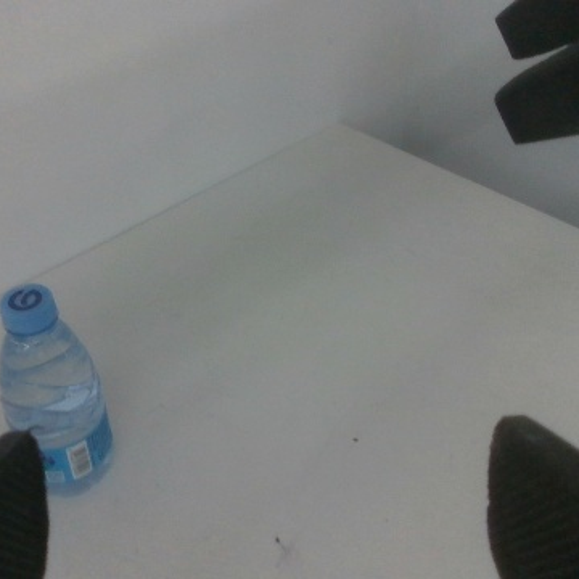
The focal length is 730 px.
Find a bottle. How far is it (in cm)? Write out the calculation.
Location: (53, 402)
Edges: (3, 400), (98, 378)
Size in the image = √((98 - 3)² + (400 - 378)²) = 98 px
Physical size ≈ 6.2 cm
Distance from the camera = focal length × physical size / size in the image = 730 × 6.2 / 98 = 46.2 cm
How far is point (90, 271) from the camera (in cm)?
71.9
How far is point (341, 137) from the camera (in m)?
0.904
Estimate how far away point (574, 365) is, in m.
0.599
